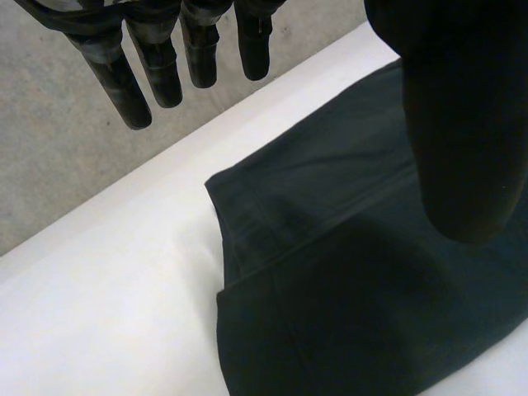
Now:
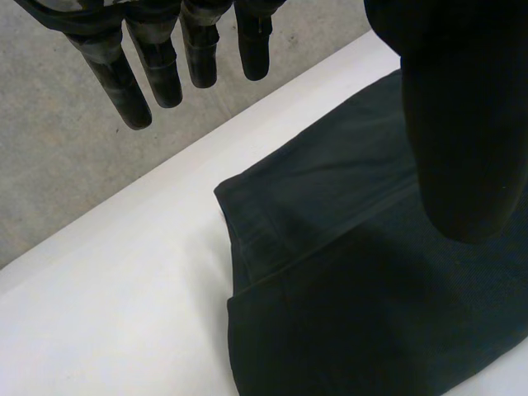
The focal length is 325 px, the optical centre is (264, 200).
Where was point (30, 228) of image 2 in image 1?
[20, 223]
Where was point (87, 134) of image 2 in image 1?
[78, 127]
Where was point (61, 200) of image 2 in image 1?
[51, 195]
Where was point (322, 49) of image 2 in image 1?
[316, 41]
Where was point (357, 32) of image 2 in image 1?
[351, 24]
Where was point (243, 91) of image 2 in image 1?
[236, 83]
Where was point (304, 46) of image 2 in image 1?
[297, 38]
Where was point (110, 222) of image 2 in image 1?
[102, 216]
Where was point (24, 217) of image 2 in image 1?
[13, 211]
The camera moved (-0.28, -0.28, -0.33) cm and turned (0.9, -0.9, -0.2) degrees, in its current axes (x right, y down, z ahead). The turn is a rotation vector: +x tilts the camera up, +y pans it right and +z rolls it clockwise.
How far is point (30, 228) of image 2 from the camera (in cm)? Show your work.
Match in image 1: (20, 223)
Lens distortion: small
With the camera's turn undone = (20, 223) rotated by (-0.9, 0.9, 0.2) degrees = (28, 227)
Shift in x = 28 − 30 = -2 px, too small to triangulate
Estimated depth ≈ 60.7 cm
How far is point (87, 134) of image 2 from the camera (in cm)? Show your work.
Match in image 1: (78, 127)
Lens distortion: small
With the camera's turn undone = (78, 127) rotated by (-0.9, 0.9, 0.2) degrees = (86, 132)
Shift in y = 132 − 134 = -2 px, too small to triangulate
Estimated depth ≈ 60.1 cm
